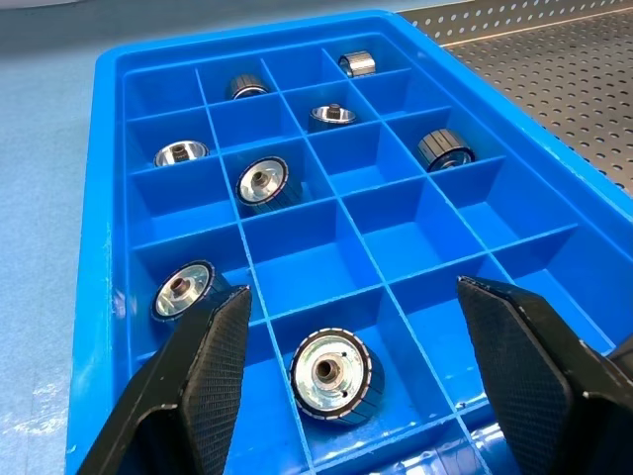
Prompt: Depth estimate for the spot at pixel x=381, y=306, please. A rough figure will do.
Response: 7 inches

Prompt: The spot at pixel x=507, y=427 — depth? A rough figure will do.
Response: 3 inches

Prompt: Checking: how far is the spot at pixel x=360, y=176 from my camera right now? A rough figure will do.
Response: 10 inches

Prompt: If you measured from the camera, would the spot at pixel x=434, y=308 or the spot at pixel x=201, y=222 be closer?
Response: the spot at pixel x=434, y=308

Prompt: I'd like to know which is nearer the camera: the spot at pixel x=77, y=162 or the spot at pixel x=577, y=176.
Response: the spot at pixel x=577, y=176

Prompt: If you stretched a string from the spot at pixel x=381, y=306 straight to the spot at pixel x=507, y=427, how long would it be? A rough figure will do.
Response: 4 inches

